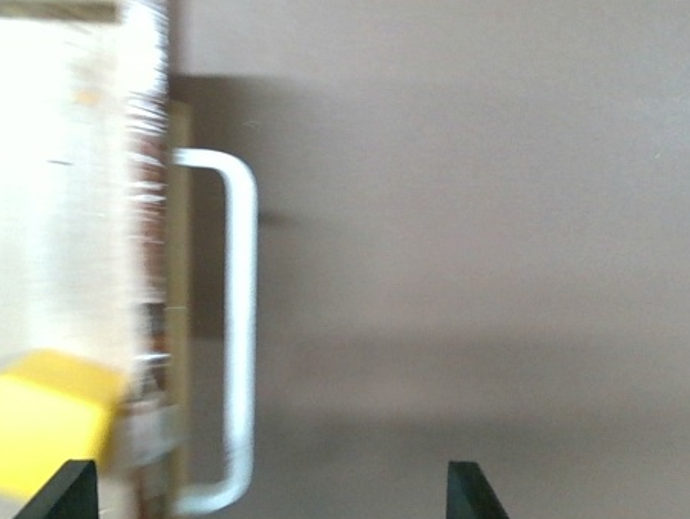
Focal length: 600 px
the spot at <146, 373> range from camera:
0.22 metres
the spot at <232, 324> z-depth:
0.41 metres
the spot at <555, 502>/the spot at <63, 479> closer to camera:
the spot at <63, 479>
